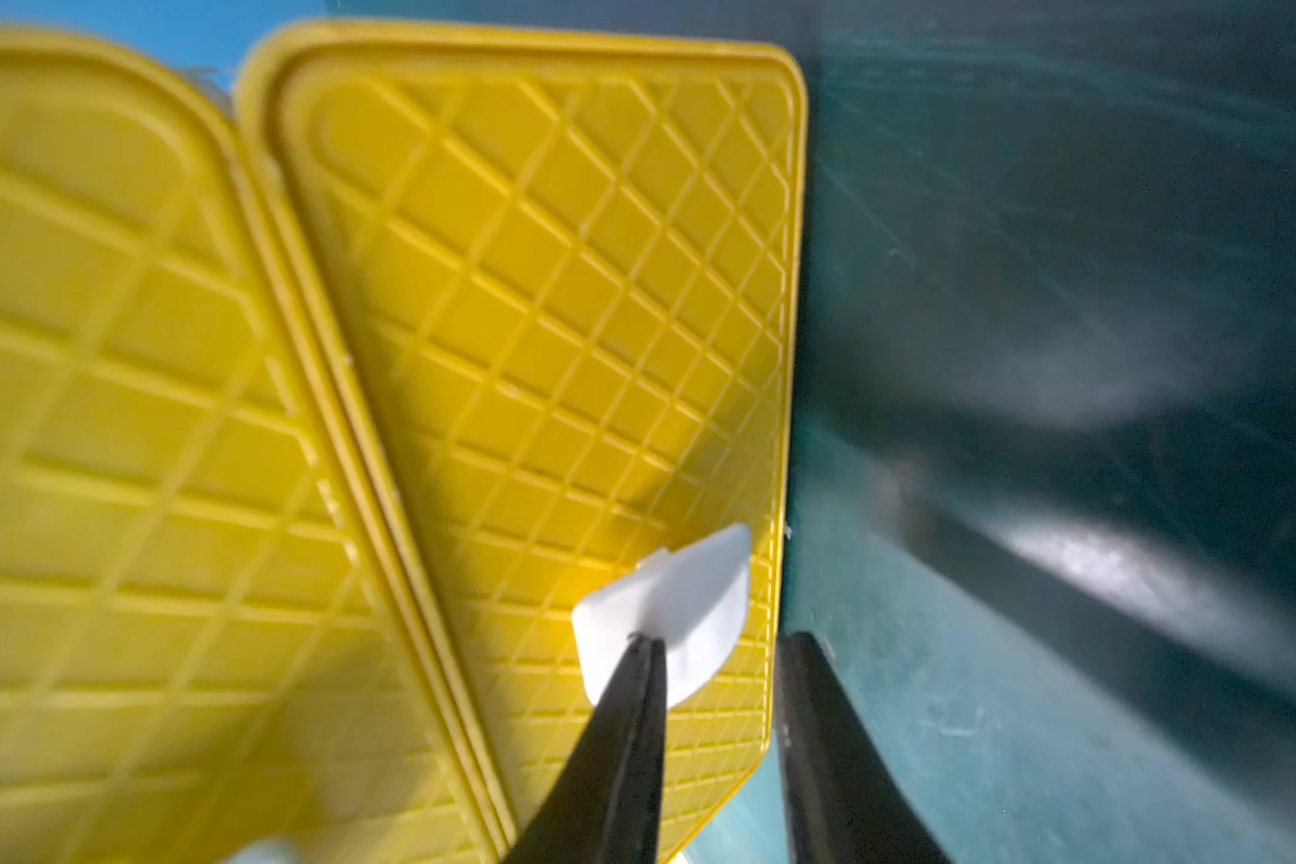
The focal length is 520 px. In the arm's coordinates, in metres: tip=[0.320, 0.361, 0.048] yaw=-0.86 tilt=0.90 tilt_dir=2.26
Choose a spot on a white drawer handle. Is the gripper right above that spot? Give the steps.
White drawer handle: at (678, 595)
Where the gripper would land: (859, 578)
Offset right in the image ≈ -0.010 m
Offset up in the image ≈ 0.015 m (as if seen from straight overhead; perspective puts the point's pixel below the landing spot)
Image right, in the arm's axes = (cos(yaw), sin(yaw)) = (cos(-0.86), sin(-0.86)) = (0.652, -0.758)
Image up, in the arm's axes = (-sin(yaw), cos(yaw)) = (0.758, 0.652)
Move = offset right × image right + offset up × image up = -0.010 × (0.652, -0.758) + 0.015 × (0.758, 0.652) = (0.005, 0.017) m
New position = tip + move = (0.320, 0.361) + (0.005, 0.017) = (0.325, 0.378) m
Distance to move = √(0.005² + 0.017²) = 0.018 m
Lined up (within 0.02 m)? 0.018 < 0.02, so yes
